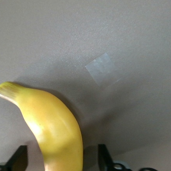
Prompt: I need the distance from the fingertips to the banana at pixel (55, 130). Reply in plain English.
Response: Straight-line range from the fingertips to the banana at pixel (55, 130): 1.9 in.

